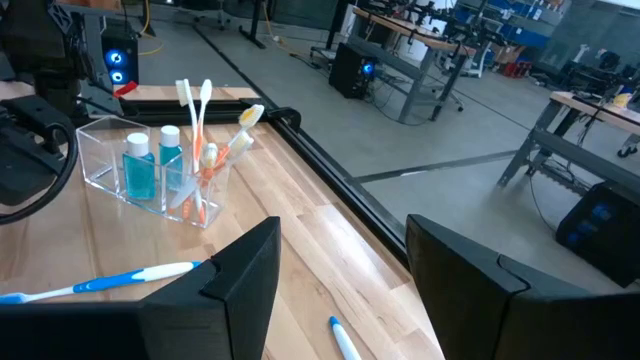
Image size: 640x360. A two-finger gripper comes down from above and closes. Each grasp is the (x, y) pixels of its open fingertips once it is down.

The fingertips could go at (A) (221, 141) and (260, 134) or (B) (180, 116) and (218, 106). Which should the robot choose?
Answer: B

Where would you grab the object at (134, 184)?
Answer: [[167, 98], [210, 128]]

